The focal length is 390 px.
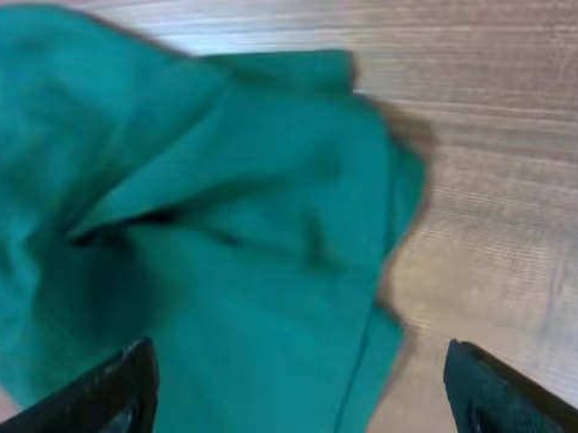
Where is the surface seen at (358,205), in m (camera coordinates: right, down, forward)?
(0.046, -0.008, 0.258)

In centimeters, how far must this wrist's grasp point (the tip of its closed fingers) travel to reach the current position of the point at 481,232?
17.8

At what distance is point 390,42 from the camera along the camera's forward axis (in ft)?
0.807

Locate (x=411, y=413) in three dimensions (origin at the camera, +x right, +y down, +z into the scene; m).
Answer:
(0.083, 0.134, 0.260)

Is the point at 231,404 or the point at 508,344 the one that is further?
the point at 231,404

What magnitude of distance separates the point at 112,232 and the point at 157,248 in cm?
4.9

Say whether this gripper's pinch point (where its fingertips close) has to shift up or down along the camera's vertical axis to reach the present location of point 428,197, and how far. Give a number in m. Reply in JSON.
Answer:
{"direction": "up", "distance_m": 0.046}

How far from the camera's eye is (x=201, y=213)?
310mm

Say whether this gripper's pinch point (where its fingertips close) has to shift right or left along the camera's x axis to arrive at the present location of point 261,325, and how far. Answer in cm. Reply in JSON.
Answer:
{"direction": "left", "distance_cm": 2.5}

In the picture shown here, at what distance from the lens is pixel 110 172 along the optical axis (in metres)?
0.346

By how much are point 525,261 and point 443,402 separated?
10.7 centimetres

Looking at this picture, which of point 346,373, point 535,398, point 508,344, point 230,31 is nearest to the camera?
point 535,398

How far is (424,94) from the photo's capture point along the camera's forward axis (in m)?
0.240

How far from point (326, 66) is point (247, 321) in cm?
19.2

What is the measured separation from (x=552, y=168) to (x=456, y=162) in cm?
5.1

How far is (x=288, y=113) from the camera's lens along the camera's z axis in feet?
0.876

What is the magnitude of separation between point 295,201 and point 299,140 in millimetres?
43

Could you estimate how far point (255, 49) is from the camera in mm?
291

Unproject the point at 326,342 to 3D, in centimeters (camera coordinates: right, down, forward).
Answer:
(2.6, 8.7, 26.9)

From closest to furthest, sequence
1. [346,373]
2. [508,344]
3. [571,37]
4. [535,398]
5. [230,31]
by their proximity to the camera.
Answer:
[535,398] < [571,37] < [508,344] < [346,373] < [230,31]

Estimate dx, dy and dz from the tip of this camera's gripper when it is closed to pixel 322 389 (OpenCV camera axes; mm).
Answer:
(18, 87, 179)

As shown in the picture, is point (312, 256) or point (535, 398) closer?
point (535, 398)

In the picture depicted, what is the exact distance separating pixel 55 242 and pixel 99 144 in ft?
0.304

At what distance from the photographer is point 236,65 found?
296 mm

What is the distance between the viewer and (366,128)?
0.812 feet

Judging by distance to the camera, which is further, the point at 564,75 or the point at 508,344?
the point at 508,344

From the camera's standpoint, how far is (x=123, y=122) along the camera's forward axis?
340mm
